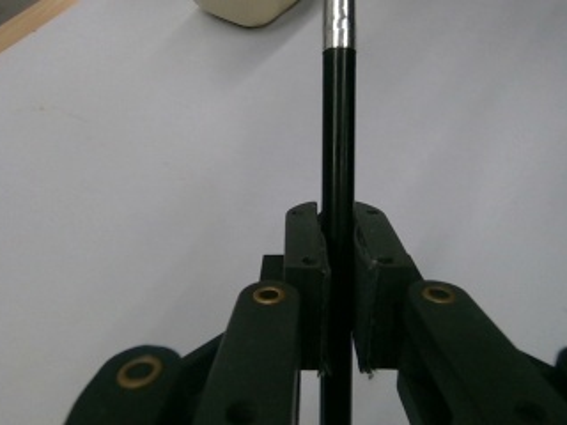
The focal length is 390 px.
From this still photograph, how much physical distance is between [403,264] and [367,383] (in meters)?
0.102

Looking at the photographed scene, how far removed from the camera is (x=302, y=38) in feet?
0.885

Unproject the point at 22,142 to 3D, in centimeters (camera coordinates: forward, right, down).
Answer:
(26.3, -17.7, -4.7)

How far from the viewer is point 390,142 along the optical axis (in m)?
0.210

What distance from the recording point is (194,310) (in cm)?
18.0

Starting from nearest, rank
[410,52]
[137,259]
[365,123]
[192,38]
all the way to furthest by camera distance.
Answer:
[137,259] < [365,123] < [410,52] < [192,38]

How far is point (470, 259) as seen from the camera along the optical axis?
16.9 centimetres

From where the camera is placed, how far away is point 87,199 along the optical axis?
22.7 cm

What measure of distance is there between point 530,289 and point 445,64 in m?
0.145

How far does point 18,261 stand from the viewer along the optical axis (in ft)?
0.697

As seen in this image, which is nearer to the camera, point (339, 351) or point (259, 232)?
point (339, 351)

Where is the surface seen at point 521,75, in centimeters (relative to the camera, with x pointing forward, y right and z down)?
(21.9, 13.9, -8.0)

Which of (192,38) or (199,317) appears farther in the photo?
(192,38)

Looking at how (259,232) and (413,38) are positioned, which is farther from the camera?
(413,38)

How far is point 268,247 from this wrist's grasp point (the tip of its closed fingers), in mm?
79

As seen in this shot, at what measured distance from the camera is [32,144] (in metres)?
0.260

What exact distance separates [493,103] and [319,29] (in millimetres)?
130

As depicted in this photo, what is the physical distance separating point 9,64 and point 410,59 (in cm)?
31.2

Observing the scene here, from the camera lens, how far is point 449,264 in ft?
0.558

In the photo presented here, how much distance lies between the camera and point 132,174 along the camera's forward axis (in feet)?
0.757

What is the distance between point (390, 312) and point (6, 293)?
21.4 centimetres

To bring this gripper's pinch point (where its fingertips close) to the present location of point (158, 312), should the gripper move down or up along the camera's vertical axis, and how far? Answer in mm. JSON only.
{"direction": "down", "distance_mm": 40}

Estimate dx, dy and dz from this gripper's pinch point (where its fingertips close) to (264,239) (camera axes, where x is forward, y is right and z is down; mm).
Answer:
(79, -22, 6)

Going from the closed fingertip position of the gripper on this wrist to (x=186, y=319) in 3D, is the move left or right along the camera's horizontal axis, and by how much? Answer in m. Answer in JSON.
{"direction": "left", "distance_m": 0.057}

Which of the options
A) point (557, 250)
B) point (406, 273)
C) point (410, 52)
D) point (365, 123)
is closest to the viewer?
point (406, 273)

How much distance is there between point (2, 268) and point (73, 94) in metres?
0.135

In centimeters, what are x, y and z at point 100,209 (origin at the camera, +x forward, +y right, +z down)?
(22.1, -10.4, -0.1)
